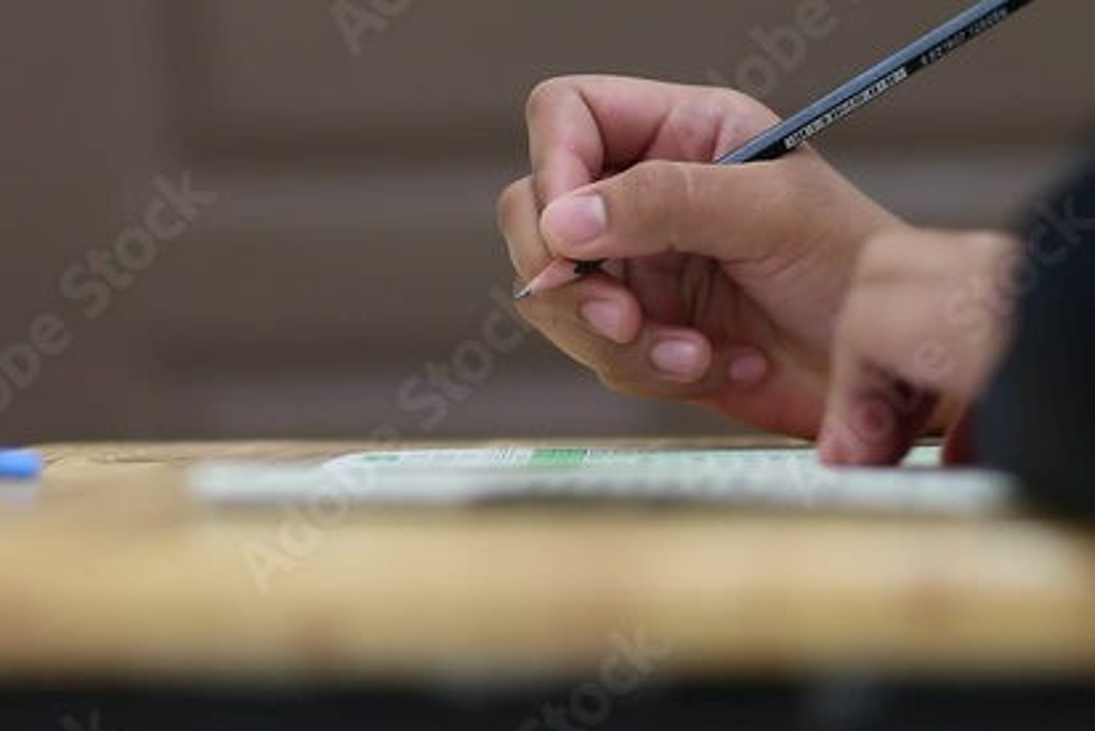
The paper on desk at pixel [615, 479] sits 61 cm from the camera.
